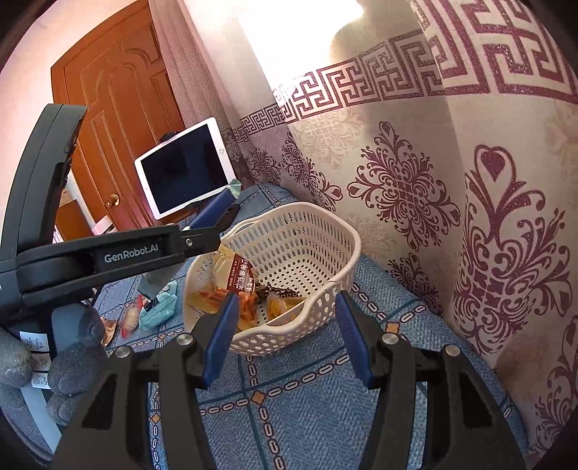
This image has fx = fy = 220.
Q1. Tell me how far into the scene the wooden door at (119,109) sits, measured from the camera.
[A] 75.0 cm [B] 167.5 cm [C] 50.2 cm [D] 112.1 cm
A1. A

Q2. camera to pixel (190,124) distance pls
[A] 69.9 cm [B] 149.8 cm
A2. A

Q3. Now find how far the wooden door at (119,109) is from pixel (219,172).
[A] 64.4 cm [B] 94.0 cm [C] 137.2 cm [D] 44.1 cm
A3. B

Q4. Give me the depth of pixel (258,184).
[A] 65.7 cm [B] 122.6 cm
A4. A

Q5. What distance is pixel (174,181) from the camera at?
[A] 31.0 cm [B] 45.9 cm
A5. B

